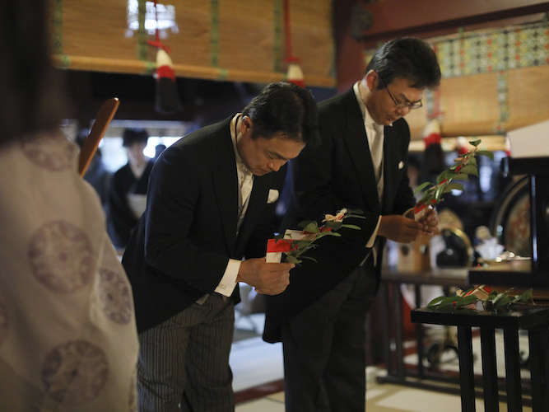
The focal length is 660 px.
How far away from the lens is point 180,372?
2.06 meters

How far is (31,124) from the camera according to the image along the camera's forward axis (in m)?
1.02

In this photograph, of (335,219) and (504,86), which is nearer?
(335,219)

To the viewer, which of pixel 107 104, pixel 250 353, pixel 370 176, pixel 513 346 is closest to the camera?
pixel 107 104

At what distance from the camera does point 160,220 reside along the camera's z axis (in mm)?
1902

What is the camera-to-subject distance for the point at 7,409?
1.05m

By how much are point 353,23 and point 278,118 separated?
2436 millimetres

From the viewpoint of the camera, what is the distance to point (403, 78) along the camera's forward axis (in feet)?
7.65

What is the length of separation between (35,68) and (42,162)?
0.15 metres

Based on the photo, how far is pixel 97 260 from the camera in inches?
42.9

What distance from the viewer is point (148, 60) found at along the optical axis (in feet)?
11.1

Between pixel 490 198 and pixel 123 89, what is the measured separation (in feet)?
13.5

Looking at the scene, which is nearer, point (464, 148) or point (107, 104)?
point (107, 104)

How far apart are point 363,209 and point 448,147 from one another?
345cm

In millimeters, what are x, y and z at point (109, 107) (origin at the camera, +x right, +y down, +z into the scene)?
(-413, -246, 1648)

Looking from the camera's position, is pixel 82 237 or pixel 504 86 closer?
pixel 82 237

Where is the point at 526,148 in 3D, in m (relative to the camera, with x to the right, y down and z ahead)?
(0.56, -0.13, 1.47)

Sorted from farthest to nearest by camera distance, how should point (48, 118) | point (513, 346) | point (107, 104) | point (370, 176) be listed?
1. point (370, 176)
2. point (513, 346)
3. point (107, 104)
4. point (48, 118)

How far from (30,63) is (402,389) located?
3.20 meters

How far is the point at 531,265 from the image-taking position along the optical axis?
5.27 feet

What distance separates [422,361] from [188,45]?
7.43 feet

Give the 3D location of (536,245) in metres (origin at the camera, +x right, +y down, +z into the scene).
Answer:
(0.63, 0.10, 1.59)

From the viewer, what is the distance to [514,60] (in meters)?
3.76
